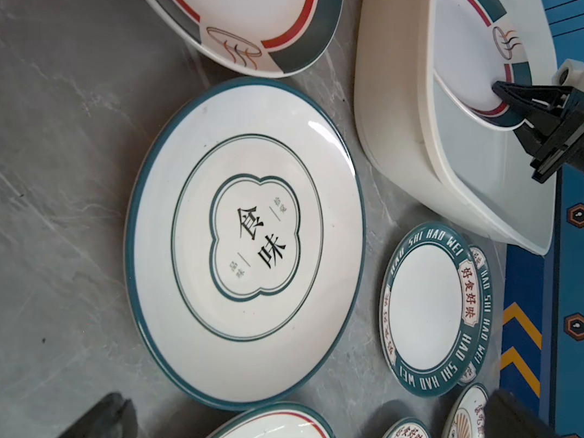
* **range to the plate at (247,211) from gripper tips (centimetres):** 17.2
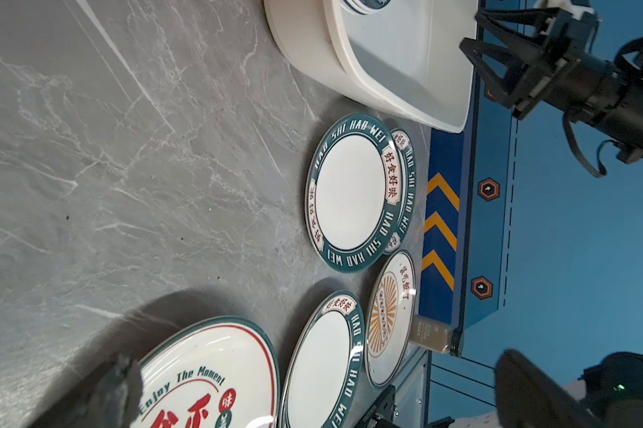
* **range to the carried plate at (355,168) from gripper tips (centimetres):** 36.9
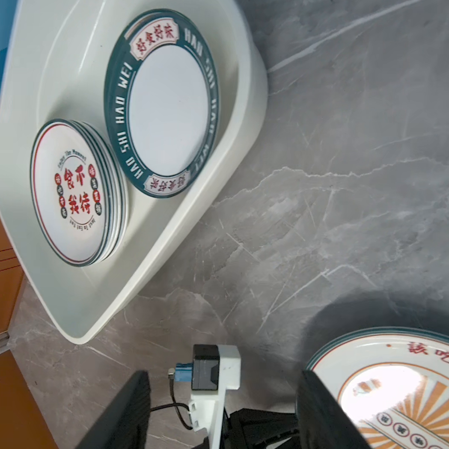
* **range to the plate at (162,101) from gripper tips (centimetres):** 31.0
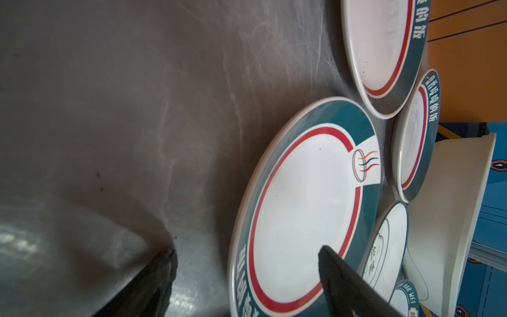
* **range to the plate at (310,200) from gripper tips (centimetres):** 9.5
